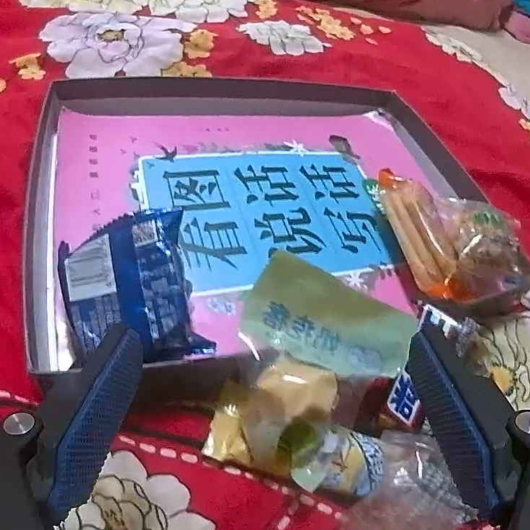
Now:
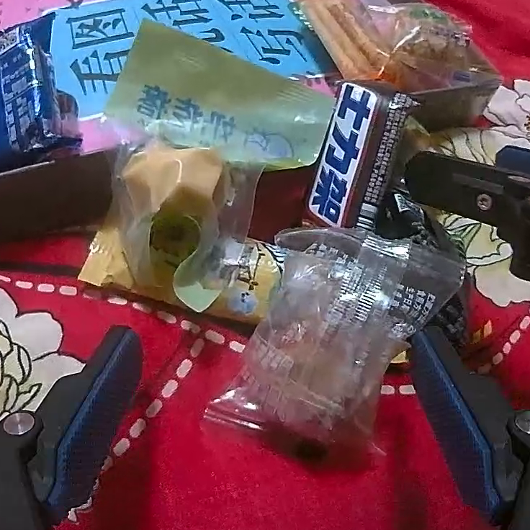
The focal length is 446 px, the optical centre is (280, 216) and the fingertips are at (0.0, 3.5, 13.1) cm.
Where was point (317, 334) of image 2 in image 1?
[405, 518]
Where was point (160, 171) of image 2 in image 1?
[293, 391]
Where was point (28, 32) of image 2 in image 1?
[163, 228]
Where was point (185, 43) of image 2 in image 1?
[307, 270]
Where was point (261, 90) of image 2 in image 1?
[363, 311]
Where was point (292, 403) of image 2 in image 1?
out of view
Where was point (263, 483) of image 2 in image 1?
out of view
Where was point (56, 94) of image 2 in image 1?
[184, 288]
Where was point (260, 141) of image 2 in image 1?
[358, 354]
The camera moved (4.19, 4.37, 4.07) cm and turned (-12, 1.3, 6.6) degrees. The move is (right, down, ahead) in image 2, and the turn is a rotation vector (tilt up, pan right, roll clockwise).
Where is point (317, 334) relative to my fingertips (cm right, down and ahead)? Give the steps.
Match in image 1: (405, 518)
Lens distortion: too large to triangulate
Estimated depth ≈ 11.5 cm
Right of the camera = (x − centre x) × depth ÷ focal length = (317 − 280) × 11.5 ÷ 446 = 1.0 cm
Down from the camera = (y − centre y) × depth ÷ focal length = (334 − 216) × 11.5 ÷ 446 = 3.0 cm
Offset = (right, down, depth) − fingertips = (1.0, 3.0, 11.5) − (0.0, 3.5, 13.1) = (1.0, -0.5, -1.6) cm
If I closed now, would that point be between the fingertips? yes
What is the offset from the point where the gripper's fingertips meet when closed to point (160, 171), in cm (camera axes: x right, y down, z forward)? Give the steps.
Match in image 1: (293, 391)
Lens distortion: small
With the camera's turn undone = (293, 391) rotated by (12, -1.3, -6.6) degrees = (296, 288)
Shift in x = 296 − 160 = 136 px
Pixels from centre = 296 − 280 = 16 px
Depth = (focal length × move right − pixels from centre × move ahead) ÷ shift = (446 × 4.19 − 16 × 4.07) ÷ 136 = (1868.74 − 65.12) ÷ 136 = 1803.62 ÷ 136 = 13.3 cm
Right of the camera ≈ -3.7 cm
Down from the camera ≈ -1.4 cm
Offset = (right, down, depth) − fingertips = (-3.7, -1.4, 13.3) − (0.0, 3.5, 13.1) = (-3.7, -4.9, 0.2) cm
If I closed now, would that point be between the fingertips? no
